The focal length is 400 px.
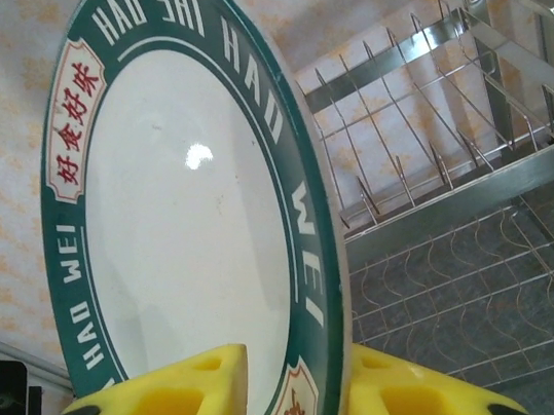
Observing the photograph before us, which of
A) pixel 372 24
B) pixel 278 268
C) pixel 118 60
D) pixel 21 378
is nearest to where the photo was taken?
pixel 278 268

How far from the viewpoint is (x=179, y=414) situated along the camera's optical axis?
73 mm

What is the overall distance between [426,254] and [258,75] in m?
0.601

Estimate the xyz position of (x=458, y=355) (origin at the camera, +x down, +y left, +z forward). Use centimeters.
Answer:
(19.4, -23.8, 51.3)

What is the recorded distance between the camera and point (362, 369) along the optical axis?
0.075m

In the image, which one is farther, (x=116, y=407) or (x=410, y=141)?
(x=410, y=141)

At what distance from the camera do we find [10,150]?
1.995 feet

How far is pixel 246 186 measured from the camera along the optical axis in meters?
0.113

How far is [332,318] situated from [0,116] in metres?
0.660

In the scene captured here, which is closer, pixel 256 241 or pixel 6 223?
pixel 256 241

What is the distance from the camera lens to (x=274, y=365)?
0.109 metres

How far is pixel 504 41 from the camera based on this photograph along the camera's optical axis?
0.366 meters

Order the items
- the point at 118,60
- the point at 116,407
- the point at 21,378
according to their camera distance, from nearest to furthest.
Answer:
the point at 116,407
the point at 118,60
the point at 21,378

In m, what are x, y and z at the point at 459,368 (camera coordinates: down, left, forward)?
(0.207, -0.235, 0.504)

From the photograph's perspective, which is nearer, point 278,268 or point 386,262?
point 278,268

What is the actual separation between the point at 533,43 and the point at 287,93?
2.220 ft

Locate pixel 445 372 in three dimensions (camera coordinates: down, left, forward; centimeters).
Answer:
(21.5, -21.9, 51.0)

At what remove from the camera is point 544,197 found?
2.026 feet

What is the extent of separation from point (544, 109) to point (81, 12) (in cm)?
74.2

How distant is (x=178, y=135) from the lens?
0.460 feet

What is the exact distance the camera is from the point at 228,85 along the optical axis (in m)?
0.106

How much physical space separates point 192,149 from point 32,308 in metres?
0.877

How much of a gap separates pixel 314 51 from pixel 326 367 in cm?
55.1
